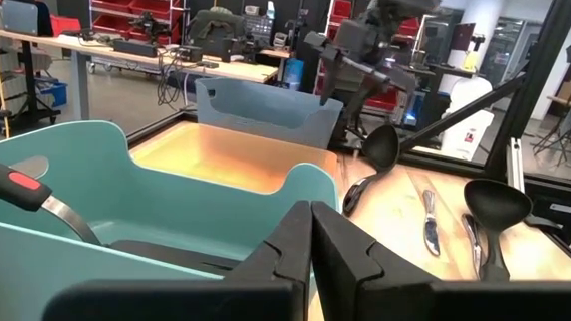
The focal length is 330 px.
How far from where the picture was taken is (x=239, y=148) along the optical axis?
570 millimetres

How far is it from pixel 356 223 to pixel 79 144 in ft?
1.188

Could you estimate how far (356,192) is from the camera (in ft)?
1.800

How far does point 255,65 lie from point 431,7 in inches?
93.73

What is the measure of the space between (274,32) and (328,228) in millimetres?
3790

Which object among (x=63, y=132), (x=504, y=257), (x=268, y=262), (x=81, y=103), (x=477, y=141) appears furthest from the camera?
(x=477, y=141)

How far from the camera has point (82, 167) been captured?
0.332 m

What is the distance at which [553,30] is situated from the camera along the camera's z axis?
0.623 m

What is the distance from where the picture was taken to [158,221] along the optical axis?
370 millimetres

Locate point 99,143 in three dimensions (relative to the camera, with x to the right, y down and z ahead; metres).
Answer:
(-0.196, -0.017, 0.339)

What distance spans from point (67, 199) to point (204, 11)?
9.316 ft

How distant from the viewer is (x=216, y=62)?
235.7cm

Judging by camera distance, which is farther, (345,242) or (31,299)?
(31,299)

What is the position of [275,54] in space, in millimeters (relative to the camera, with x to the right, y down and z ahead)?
(-105, -1101, 3382)

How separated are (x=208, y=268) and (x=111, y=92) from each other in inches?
158.77

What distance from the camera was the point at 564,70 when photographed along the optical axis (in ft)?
11.806

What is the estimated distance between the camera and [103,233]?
0.353 meters

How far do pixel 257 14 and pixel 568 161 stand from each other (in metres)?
3.791

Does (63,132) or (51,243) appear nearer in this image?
(51,243)

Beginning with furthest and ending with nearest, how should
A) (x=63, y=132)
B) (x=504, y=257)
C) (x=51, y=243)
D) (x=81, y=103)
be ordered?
(x=81, y=103), (x=504, y=257), (x=63, y=132), (x=51, y=243)

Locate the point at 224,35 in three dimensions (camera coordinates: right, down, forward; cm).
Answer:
(-51.4, -104.7, 271.5)

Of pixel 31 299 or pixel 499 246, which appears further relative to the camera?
pixel 499 246

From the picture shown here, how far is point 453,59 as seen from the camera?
3.556 meters
